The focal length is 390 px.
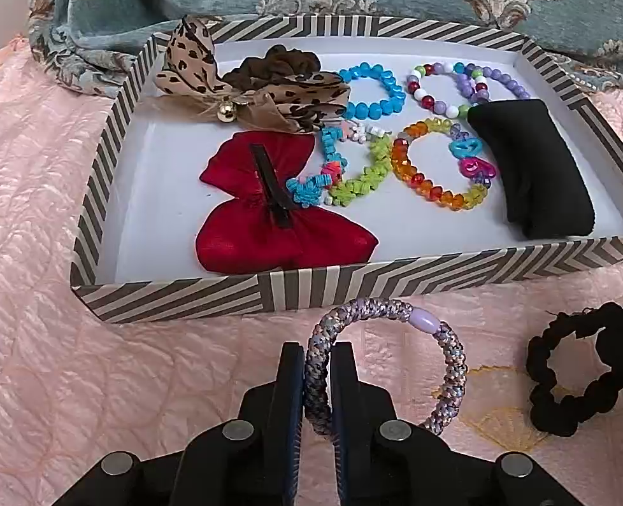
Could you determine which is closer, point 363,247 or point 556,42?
point 363,247

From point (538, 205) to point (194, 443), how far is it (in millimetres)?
196

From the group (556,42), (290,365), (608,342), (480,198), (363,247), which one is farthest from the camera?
(556,42)

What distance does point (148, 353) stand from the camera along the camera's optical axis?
0.153 metres

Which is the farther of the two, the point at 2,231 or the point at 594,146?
the point at 594,146

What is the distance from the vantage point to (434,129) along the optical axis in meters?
0.242

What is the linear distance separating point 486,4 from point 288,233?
0.314 m

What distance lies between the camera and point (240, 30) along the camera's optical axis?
0.268 metres

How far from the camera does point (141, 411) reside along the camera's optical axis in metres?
0.137

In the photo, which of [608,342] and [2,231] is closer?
[608,342]

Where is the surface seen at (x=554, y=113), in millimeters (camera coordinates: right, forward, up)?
(205, 270, 118)

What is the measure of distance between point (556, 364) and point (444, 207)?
104 millimetres

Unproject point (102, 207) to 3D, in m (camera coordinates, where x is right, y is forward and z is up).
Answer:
(-0.104, 0.174, 0.022)

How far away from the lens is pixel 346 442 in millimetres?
76

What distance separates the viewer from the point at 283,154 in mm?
207

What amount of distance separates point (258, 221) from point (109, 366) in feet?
0.306

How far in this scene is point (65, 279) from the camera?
0.165 meters

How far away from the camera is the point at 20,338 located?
13.9cm

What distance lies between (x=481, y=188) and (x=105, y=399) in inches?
8.78

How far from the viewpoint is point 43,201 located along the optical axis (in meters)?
0.180

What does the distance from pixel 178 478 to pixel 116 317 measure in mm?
110

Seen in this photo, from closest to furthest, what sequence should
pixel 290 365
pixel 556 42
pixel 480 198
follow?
pixel 290 365 < pixel 480 198 < pixel 556 42

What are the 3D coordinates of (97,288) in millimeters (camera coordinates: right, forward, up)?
(-83, 135, -14)
